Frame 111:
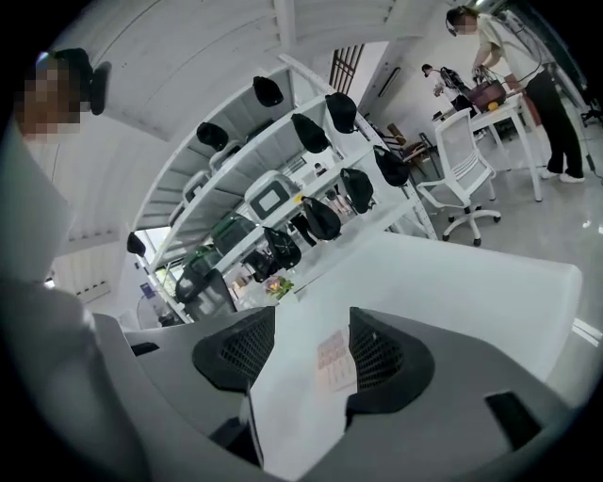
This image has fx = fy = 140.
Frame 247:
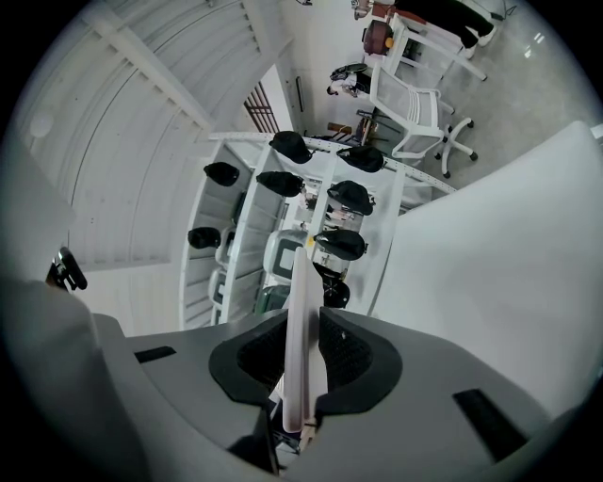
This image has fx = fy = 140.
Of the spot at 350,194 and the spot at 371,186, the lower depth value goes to the spot at 350,194.
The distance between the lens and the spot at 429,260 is 12.8 inches.
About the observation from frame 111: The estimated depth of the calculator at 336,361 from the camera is 8.6 inches.
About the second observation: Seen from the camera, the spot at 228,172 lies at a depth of 31.0 inches.
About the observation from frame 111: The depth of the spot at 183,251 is 46.3 inches.
